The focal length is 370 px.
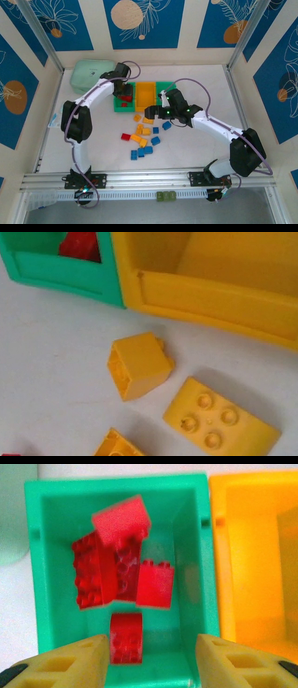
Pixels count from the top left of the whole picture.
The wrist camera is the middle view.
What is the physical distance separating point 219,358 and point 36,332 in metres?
0.163

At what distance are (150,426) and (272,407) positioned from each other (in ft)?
0.253

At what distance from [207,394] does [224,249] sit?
0.325 ft

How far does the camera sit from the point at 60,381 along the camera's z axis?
29.0cm

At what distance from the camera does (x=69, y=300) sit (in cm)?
30.8

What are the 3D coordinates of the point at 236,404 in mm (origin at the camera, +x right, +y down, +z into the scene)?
(47, 34, 208)

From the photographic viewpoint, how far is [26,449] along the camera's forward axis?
0.288 meters

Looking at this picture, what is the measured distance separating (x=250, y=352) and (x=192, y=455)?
72mm

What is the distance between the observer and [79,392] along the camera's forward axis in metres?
0.279

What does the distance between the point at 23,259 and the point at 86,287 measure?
65 mm

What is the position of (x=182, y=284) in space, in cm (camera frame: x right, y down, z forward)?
(1.8, -3.2, 21.1)

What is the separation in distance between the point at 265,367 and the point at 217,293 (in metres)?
0.057

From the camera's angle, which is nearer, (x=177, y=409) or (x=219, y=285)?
(x=219, y=285)

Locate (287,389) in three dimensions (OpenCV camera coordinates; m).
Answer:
(0.077, 0.026, 0.218)

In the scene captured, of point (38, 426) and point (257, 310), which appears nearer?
point (257, 310)

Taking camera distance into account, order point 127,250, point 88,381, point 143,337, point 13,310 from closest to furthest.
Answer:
point 127,250 < point 143,337 < point 88,381 < point 13,310

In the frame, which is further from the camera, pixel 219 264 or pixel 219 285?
pixel 219 264

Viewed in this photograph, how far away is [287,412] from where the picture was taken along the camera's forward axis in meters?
0.214

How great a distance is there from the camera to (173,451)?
0.235m

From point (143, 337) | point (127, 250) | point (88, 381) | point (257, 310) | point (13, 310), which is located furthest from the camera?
point (13, 310)

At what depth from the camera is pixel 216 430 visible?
0.209 metres

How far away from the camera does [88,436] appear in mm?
265

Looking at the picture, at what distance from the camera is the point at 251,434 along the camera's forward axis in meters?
0.203
